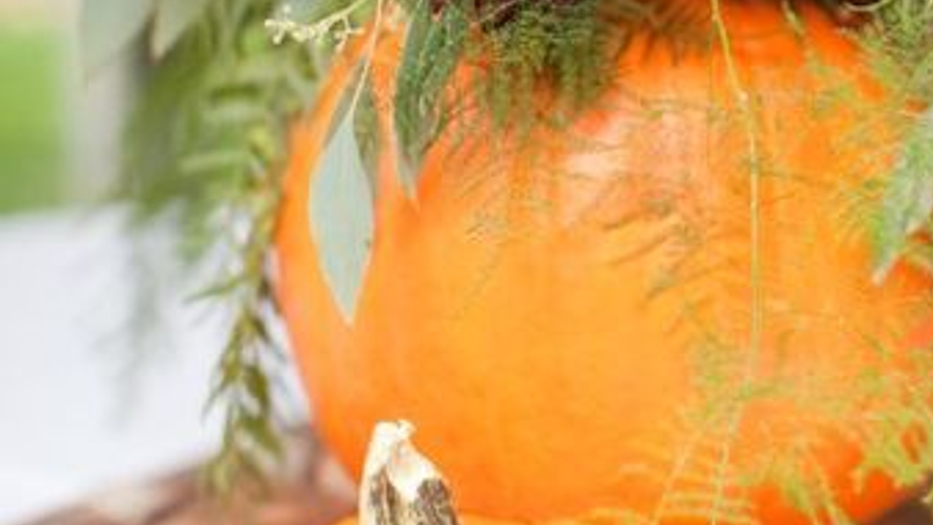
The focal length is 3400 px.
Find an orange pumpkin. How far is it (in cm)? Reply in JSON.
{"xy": [636, 294], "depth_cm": 113.3}
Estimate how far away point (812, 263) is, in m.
1.131
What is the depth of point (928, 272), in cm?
115.5
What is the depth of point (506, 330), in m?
1.148
